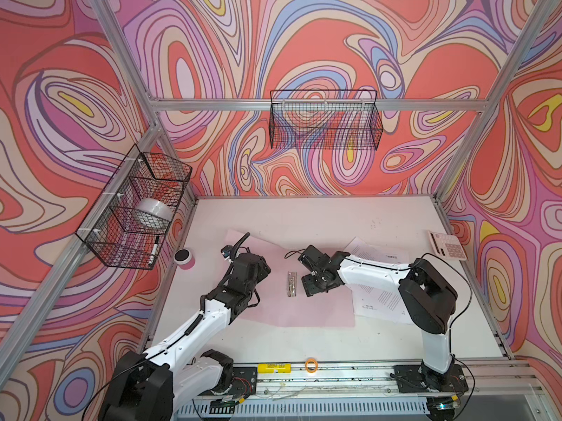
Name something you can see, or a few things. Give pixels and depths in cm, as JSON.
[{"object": "pink tape roll", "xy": [182, 256], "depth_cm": 95.7}, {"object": "orange ring", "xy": [313, 360], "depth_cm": 77.5}, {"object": "white tape roll", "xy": [154, 207], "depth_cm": 73.4}]
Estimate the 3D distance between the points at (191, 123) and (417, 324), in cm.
100.4
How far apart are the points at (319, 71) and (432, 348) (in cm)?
88.5
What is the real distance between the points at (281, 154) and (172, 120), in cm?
43.2
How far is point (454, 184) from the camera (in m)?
1.179
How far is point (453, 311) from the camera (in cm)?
52.1
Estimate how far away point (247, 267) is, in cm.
64.3
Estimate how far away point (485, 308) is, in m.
0.935
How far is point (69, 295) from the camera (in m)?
0.611
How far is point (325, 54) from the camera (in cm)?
83.4
